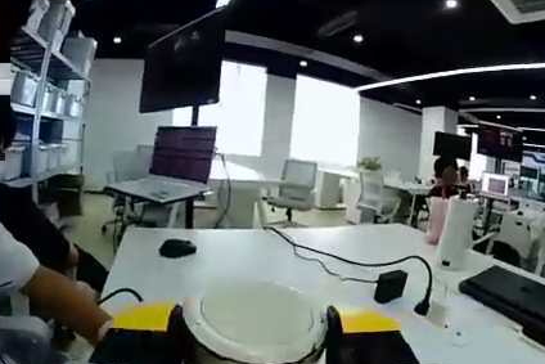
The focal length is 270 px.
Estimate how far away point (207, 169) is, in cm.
100.6
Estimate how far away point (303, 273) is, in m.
0.629
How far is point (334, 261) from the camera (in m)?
0.708
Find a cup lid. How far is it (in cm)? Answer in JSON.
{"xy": [253, 338], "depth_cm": 8.3}
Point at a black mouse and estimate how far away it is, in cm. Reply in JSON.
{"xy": [176, 248], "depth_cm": 66.1}
